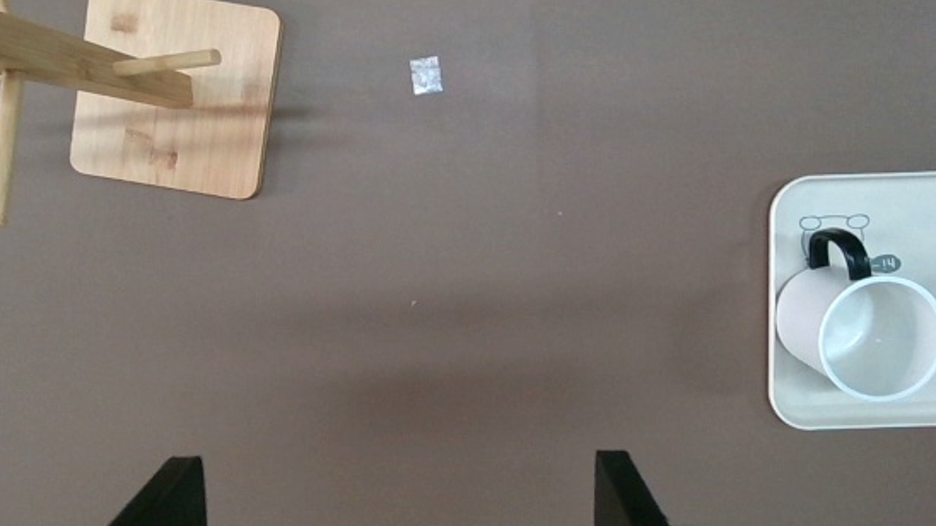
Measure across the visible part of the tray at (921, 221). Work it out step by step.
Real size ≈ 21.8 cm
Edges: (877, 175), (877, 426)
Size in pixels = 426 - 175 = 251 px
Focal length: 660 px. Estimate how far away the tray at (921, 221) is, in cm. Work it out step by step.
Distance from the camera = focal length × real size / size in pixels = 660 × 21.8 / 251 = 57.3 cm
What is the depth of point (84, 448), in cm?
58.5
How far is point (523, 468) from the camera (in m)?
0.58
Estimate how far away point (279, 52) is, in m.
0.55
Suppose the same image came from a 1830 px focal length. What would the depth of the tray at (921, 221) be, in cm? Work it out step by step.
Distance from the camera = focal length × real size / size in pixels = 1830 × 21.8 / 251 = 158.9 cm
